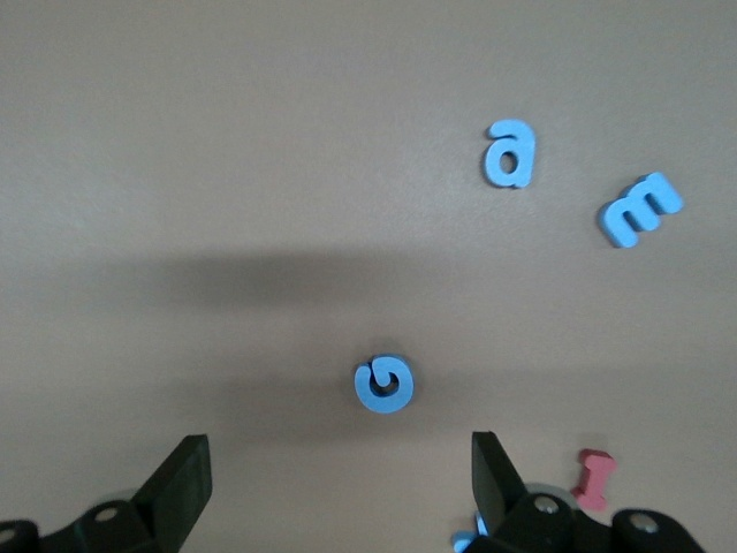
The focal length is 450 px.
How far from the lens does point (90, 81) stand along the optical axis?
234 mm

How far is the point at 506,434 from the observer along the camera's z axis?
0.248 meters

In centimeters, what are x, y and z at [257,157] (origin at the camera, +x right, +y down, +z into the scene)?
(-6.0, -6.4, 23.5)

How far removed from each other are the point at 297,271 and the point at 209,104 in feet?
0.326

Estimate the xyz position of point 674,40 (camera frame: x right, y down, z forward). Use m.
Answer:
(0.153, -0.120, 0.223)

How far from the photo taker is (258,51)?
230 mm

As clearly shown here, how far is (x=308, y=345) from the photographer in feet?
0.806

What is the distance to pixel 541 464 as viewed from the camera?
0.249 metres

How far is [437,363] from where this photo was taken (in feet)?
0.802

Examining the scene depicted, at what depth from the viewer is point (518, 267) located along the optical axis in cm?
23.8

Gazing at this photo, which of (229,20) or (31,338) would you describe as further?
(31,338)

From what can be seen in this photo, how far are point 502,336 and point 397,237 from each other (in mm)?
78

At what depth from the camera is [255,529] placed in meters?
0.259

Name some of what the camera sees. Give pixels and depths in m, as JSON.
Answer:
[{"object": "small red letter", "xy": [594, 478], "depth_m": 0.242}]

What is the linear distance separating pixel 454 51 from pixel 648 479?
25.7 centimetres

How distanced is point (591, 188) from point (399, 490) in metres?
0.197

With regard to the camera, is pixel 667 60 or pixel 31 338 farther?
pixel 31 338
